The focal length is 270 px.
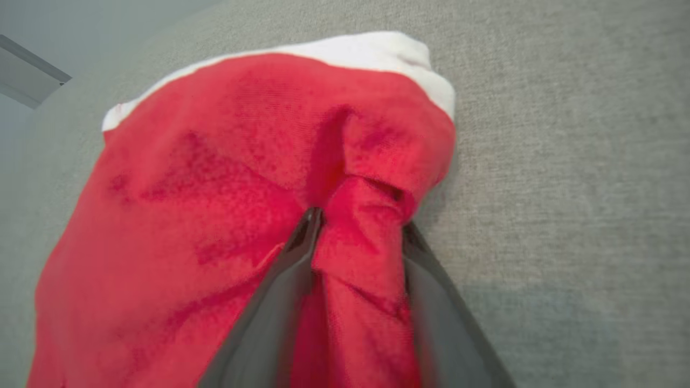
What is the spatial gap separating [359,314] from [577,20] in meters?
0.139

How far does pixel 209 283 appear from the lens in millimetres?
95

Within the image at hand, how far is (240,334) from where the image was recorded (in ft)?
0.205

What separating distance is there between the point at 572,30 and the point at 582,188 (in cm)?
6.8

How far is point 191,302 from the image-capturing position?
3.74 inches

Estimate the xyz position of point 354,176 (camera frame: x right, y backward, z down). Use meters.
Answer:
(0.004, -0.088, -0.006)

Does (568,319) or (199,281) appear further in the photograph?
(199,281)

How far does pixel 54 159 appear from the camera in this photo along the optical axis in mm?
229

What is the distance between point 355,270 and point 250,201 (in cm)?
4.7

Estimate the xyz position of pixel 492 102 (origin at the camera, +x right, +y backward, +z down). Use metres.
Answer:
(0.056, -0.099, -0.035)

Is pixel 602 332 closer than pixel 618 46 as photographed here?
Yes

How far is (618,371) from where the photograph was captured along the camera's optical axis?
0.063m

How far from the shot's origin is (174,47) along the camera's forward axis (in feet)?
0.736

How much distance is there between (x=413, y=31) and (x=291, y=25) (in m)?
0.083

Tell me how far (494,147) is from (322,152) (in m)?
0.060

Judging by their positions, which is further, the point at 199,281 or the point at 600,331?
the point at 199,281

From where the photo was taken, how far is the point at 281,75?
0.284ft

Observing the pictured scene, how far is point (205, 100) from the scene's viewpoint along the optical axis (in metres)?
0.090

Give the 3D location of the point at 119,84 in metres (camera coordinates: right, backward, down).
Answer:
(-0.204, -0.234, -0.100)

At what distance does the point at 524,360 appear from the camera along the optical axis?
71 mm

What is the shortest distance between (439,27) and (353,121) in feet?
0.263
